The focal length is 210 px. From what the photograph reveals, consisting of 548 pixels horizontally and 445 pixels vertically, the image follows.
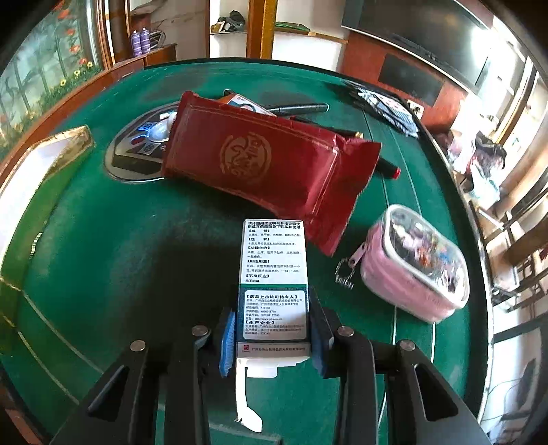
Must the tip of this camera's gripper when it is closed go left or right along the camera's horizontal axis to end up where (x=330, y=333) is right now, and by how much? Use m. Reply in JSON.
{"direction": "right", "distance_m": 0.024}

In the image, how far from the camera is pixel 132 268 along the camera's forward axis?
0.134m

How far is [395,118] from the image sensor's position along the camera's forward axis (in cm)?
29.0

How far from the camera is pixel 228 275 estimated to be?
0.140 metres

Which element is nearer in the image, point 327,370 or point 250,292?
point 327,370

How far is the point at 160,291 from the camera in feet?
0.422

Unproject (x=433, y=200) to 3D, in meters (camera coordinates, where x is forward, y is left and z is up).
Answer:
(0.204, -0.205, 0.046)

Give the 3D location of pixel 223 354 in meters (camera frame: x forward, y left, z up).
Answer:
(0.070, 0.018, -0.045)

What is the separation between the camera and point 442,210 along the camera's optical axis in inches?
7.78

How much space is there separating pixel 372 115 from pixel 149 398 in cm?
43.7

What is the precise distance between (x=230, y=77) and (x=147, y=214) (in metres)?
0.366

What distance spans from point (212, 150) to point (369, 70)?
157.5 cm

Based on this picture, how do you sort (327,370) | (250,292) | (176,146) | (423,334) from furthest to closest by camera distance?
(176,146) > (423,334) > (250,292) > (327,370)

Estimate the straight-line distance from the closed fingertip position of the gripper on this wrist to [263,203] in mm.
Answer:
65

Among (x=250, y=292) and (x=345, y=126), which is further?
(x=345, y=126)

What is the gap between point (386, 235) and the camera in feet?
0.418

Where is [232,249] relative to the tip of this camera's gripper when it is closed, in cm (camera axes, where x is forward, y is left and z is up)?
(2.1, 2.9, 2.7)

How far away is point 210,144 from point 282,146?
0.056 meters

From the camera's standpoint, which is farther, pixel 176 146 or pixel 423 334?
pixel 176 146

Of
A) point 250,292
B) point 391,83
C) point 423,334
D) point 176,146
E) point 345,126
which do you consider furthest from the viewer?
point 391,83

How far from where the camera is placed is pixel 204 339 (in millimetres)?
72

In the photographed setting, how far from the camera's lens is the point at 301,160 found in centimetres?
13.6

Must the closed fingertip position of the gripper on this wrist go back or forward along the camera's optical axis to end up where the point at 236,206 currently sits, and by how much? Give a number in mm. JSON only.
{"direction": "forward", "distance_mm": 41}

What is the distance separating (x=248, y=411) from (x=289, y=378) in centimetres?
3.5

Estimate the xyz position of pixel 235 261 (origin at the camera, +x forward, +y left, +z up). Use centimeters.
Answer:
(14.6, 2.5, -1.7)

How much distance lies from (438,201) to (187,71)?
58.7cm

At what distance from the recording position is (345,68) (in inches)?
41.30
